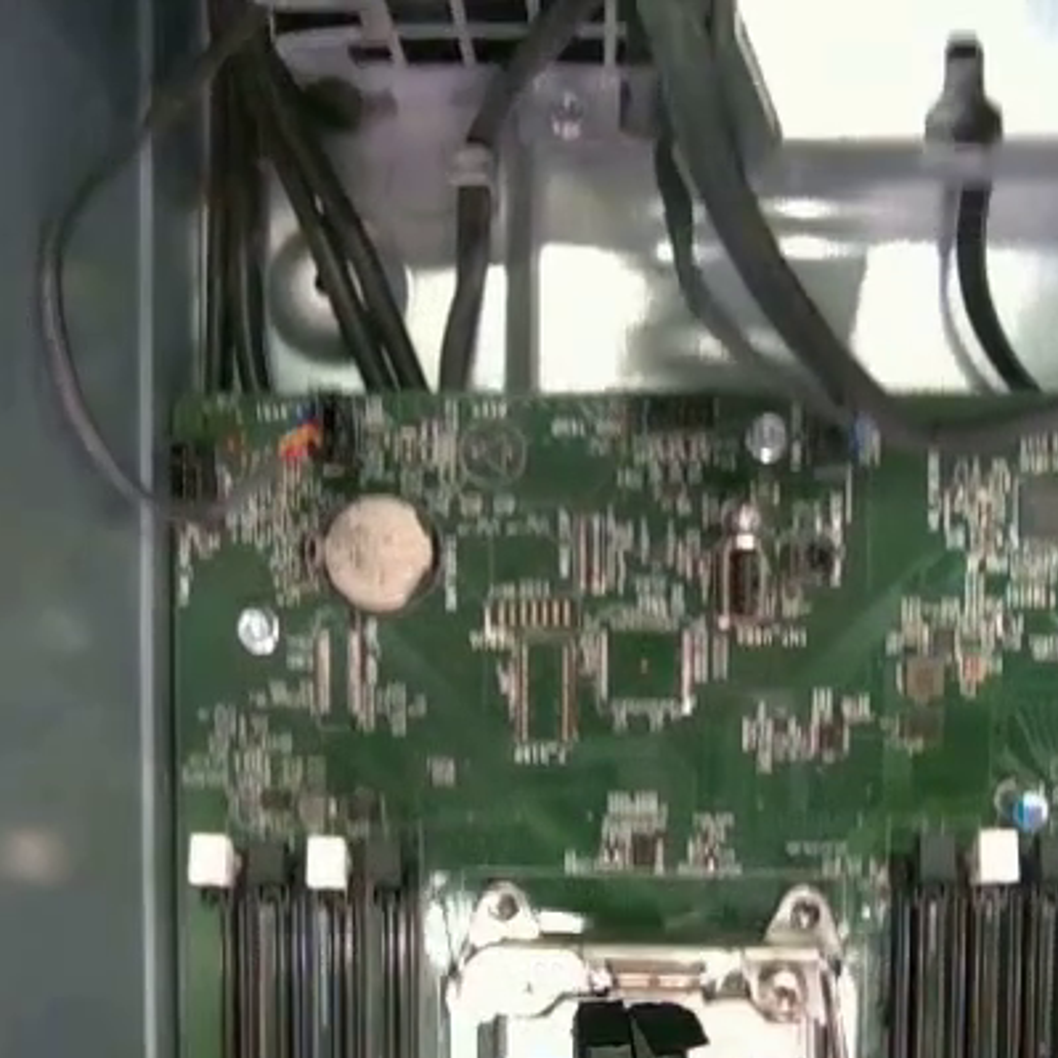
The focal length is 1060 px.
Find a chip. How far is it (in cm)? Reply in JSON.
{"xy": [1046, 491], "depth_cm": 19.2}
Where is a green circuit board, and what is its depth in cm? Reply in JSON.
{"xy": [664, 664], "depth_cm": 19.5}
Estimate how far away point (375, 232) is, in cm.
21.0
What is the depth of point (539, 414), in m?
0.195
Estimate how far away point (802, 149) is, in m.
0.114
